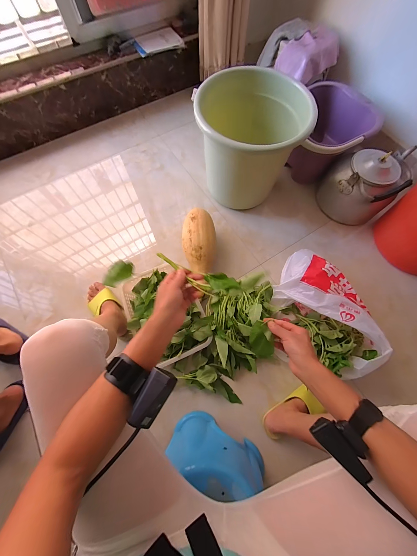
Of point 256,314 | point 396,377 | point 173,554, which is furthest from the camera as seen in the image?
point 396,377

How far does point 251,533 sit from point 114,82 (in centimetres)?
147.1

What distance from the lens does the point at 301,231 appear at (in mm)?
805

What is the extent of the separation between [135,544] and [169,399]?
13.47 inches

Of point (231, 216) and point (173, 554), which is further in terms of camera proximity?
point (231, 216)

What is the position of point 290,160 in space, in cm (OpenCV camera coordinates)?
(33.8, -48.7, 87.3)

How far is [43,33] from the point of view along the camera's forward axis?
1115 millimetres

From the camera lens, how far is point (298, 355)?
0.355 meters

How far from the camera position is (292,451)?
577mm

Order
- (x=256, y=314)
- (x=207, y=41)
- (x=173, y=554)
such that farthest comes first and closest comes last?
(x=207, y=41) > (x=256, y=314) > (x=173, y=554)

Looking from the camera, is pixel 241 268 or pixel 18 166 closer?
pixel 241 268

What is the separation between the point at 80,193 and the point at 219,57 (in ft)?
5.792

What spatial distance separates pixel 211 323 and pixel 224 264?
25.0cm

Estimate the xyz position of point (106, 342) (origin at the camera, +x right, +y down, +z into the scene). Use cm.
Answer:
(-19.6, 12.4, 40.6)

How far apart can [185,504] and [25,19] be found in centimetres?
212.1

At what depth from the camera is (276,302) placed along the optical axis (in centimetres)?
71.4

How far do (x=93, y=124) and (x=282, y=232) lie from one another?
1031mm

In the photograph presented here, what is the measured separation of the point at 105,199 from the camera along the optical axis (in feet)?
7.506

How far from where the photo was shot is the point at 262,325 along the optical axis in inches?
16.95

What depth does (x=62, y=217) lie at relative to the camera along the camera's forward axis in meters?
2.217

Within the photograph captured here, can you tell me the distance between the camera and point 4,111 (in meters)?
0.823

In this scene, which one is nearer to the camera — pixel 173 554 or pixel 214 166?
pixel 173 554

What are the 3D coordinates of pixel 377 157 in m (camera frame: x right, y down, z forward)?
(0.570, -0.406, 0.713)
